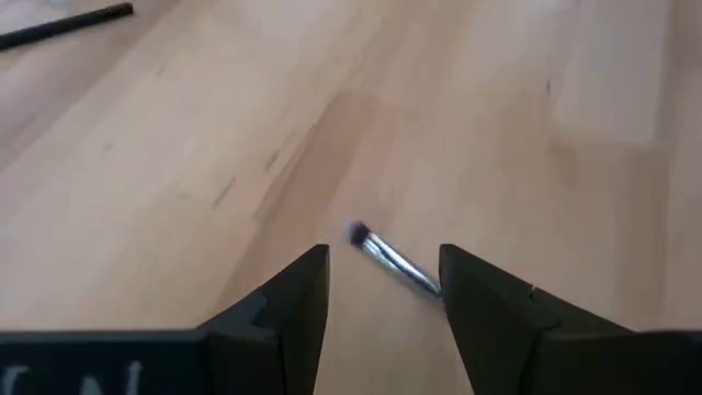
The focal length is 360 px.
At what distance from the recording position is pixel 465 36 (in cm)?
18.6

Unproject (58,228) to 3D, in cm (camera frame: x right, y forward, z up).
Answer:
(-11.6, 13.8, -1.1)

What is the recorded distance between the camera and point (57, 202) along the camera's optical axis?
14.3cm

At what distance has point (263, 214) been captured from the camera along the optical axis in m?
0.140

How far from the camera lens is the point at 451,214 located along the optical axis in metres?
0.139

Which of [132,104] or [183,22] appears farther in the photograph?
[183,22]

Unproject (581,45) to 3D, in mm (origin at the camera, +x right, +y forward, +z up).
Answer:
(118, 182, 80)

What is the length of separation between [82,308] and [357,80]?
145 mm

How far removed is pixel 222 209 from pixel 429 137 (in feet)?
0.303

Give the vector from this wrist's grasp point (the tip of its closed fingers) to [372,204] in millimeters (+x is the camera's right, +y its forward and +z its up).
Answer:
(-3, 32, 17)

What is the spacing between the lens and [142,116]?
0.163 metres

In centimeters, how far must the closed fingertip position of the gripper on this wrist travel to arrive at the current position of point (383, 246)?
2.3

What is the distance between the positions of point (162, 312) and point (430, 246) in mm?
99

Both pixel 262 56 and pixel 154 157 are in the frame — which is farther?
pixel 262 56

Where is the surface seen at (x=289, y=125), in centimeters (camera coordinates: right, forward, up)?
(-2.9, 16.0, 3.4)

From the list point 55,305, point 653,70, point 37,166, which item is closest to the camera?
point 55,305

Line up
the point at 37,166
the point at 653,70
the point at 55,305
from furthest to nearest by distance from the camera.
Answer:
the point at 653,70
the point at 37,166
the point at 55,305

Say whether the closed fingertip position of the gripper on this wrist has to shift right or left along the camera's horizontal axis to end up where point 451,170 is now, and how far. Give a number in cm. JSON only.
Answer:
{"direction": "right", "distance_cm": 3.1}

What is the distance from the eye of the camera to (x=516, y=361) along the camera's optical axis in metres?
0.066

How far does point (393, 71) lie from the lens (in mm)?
175

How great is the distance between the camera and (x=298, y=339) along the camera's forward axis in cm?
7.0

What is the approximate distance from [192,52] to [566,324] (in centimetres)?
19.7

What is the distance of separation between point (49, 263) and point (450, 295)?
5.69 inches

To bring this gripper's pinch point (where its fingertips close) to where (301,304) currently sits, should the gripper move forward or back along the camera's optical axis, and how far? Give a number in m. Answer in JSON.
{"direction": "back", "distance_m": 0.039}

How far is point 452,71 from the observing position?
17.4 centimetres

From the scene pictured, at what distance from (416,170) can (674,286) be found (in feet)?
0.333

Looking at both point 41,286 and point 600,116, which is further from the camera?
point 600,116
